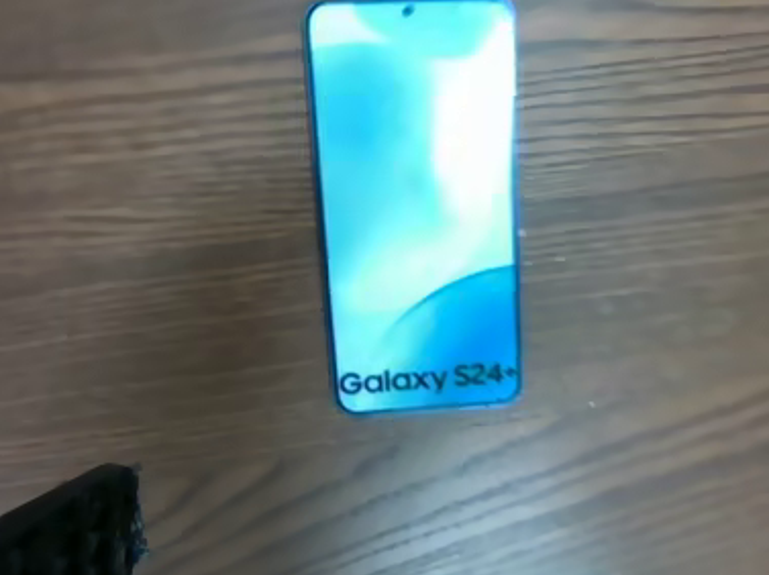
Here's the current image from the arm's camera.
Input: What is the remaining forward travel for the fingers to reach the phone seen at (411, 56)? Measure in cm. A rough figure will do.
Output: 18 cm ahead.
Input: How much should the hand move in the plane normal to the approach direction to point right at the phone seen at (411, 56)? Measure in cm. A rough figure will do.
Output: Move 2 cm left and 4 cm up.
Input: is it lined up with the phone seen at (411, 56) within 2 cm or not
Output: No.
